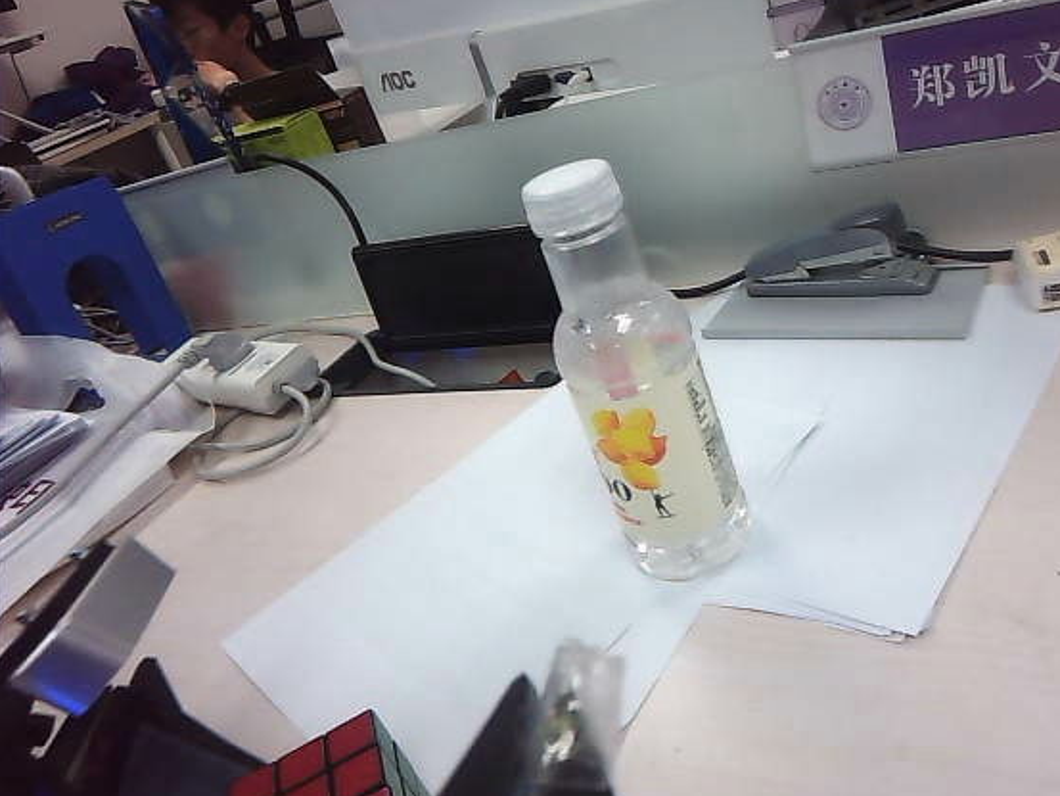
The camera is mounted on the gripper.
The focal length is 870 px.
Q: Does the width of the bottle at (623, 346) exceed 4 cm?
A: Yes.
